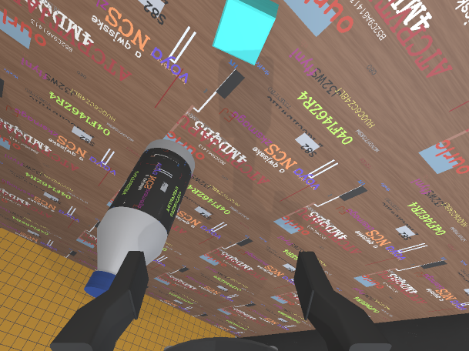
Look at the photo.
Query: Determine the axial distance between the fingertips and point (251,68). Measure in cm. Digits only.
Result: 13.6
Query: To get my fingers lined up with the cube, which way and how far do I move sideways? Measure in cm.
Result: right by 1.5
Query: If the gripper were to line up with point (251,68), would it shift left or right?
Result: right
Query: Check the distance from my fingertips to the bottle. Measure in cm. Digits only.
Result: 11.4
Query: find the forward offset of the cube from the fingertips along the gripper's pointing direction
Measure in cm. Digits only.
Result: 9.4
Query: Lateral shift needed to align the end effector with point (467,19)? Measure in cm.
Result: right by 15.7
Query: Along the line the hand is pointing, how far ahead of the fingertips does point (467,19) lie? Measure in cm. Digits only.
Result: 9.7
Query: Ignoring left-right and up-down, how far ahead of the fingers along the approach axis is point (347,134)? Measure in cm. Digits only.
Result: 13.3
